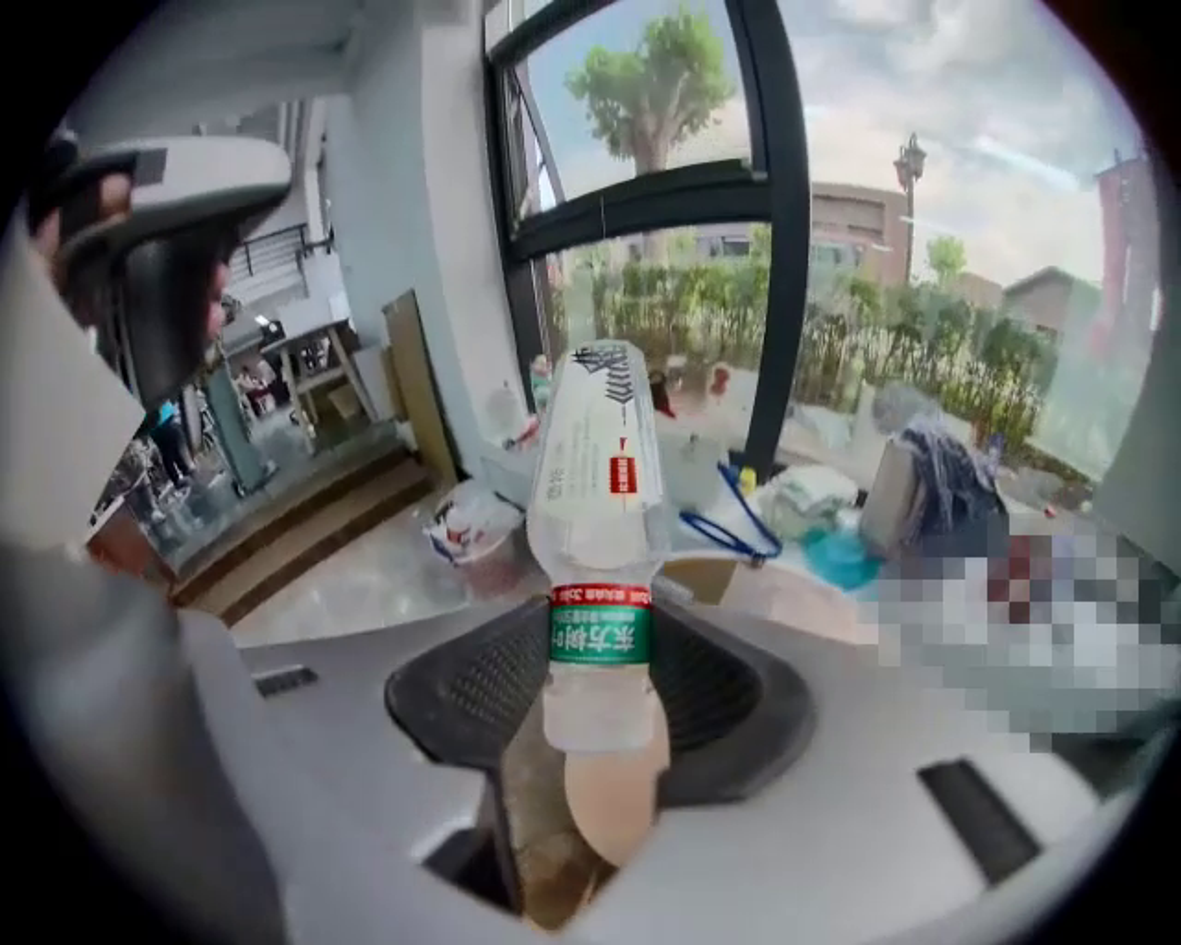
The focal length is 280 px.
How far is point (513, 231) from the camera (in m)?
0.799
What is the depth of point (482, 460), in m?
1.126
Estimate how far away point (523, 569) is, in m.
0.875
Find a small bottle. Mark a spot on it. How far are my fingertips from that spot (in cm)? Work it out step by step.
Where the fingertips would meet: pixel (582, 594), depth ≈ 10.7 cm
Small bottle: pixel (596, 526), depth ≈ 10.8 cm
Forward = object depth - fingertip depth = 10.8 - 10.7 = 0.1 cm
Right of the fingertips ≈ 0.6 cm
Down from the fingertips ≈ -2.8 cm
Total distance = √(forward² + right² + down²) = √(0.1² + 0.6² + (-2.8)²) = 2.9 cm
